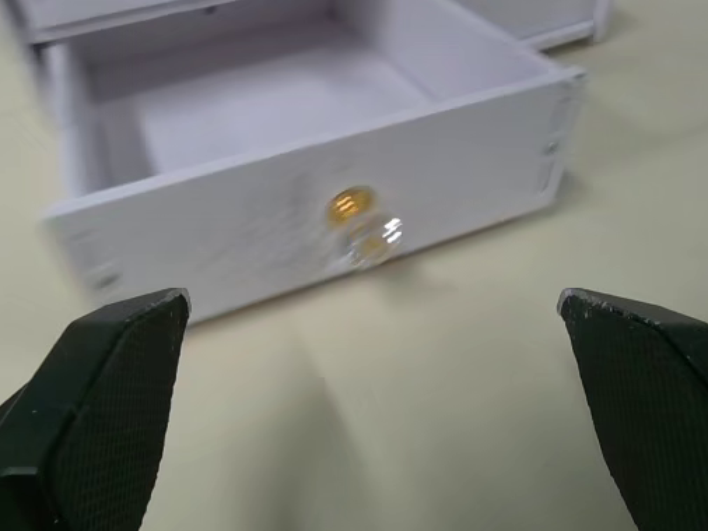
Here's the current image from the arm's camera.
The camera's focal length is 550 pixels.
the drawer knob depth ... 16.1 cm
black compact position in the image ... not in the image
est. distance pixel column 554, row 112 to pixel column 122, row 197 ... 12.5 cm
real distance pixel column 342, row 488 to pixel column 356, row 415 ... 2.0 cm
